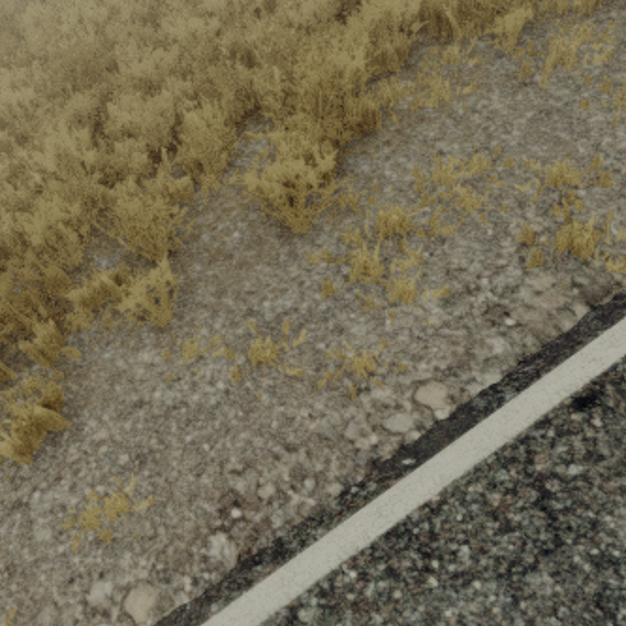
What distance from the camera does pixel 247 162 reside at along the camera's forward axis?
5.38m

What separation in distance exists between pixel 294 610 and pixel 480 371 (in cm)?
172

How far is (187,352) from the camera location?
13.1ft

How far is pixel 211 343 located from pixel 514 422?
1897 mm

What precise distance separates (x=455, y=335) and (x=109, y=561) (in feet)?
8.04

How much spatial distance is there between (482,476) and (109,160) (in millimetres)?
4554

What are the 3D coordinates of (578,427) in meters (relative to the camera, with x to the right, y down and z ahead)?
(1.27, 0.59, 3.22)

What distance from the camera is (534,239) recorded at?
14.1 feet

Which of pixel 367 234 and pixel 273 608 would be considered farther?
pixel 367 234

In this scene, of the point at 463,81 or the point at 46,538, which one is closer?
the point at 46,538

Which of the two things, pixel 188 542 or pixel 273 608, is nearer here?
pixel 273 608

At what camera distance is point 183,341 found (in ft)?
13.6

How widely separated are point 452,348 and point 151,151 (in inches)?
150

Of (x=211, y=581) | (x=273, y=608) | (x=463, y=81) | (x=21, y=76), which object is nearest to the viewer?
(x=273, y=608)

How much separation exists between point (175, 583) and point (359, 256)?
2.39 metres

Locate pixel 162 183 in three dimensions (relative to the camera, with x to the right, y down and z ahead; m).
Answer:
(-1.29, -1.08, 5.02)

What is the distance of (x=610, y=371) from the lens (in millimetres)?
3421

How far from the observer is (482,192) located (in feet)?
15.3

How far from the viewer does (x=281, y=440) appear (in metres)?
3.54

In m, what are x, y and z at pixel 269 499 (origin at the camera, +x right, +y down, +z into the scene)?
(-0.25, 1.04, 3.27)

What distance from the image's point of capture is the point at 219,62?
20.4ft

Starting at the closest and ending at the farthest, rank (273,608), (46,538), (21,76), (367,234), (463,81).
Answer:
(273,608), (46,538), (367,234), (463,81), (21,76)

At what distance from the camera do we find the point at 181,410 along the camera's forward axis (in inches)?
148
